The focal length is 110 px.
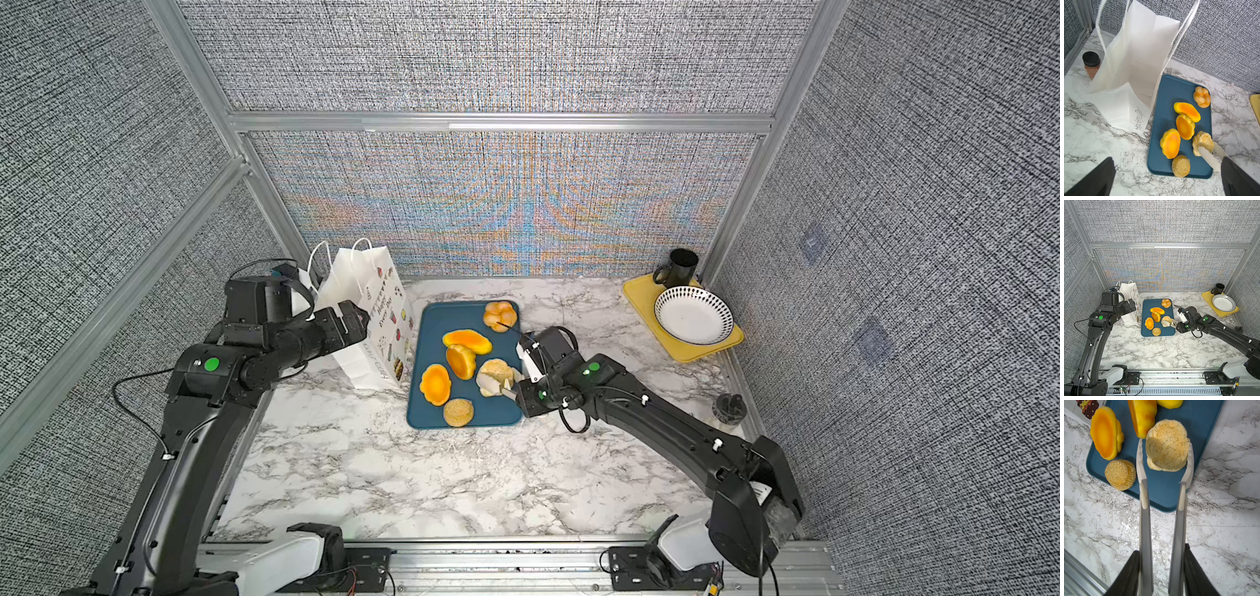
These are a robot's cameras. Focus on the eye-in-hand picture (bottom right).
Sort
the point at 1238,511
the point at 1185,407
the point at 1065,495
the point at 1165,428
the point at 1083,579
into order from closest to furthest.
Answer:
the point at 1165,428
the point at 1238,511
the point at 1185,407
the point at 1083,579
the point at 1065,495

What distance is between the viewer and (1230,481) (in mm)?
214

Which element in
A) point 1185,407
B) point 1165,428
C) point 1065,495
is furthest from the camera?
point 1065,495

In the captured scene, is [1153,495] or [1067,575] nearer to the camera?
[1153,495]

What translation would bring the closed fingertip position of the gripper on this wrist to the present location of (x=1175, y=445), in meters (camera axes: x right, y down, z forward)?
(0.022, -0.127, 0.080)

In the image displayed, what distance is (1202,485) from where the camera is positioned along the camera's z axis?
0.746 ft

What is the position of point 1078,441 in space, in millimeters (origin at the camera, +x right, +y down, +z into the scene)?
(-245, -155, 315)

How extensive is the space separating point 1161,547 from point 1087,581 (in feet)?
0.748

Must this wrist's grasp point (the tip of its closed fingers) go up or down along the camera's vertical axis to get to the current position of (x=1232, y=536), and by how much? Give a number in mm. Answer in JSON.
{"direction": "down", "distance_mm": 20}

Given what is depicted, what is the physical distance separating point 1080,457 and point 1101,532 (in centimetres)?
21.0

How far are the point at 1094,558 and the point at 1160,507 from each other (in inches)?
8.76

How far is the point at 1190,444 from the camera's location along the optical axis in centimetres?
17.8

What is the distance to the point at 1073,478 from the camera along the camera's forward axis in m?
0.316

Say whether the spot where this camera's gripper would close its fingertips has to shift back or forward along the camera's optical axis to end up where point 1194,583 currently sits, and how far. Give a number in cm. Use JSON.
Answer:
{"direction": "back", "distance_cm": 2.9}

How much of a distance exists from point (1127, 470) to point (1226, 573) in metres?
0.270

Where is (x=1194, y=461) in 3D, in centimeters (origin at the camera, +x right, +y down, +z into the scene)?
(6.8, -7.1, 22.6)

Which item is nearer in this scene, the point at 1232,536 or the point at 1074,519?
the point at 1232,536

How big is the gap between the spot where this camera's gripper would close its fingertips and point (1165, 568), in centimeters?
17.4

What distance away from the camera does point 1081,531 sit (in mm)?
305

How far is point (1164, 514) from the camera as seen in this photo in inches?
9.73

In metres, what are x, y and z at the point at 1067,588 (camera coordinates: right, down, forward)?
(-0.265, 0.235, 0.310)

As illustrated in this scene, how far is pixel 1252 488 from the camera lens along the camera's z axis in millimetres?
204

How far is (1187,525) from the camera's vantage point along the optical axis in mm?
233

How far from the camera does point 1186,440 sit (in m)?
0.177

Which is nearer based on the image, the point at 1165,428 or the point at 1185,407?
the point at 1165,428

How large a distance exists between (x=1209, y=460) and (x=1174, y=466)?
0.297 feet

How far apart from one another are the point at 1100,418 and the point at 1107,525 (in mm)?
225
